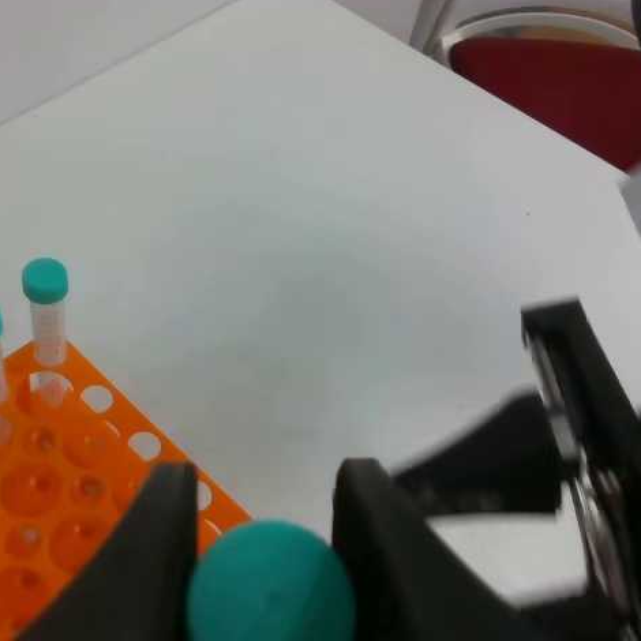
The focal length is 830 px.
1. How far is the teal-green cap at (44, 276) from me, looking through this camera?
0.365 meters.
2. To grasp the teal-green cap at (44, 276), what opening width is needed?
0.019 meters.
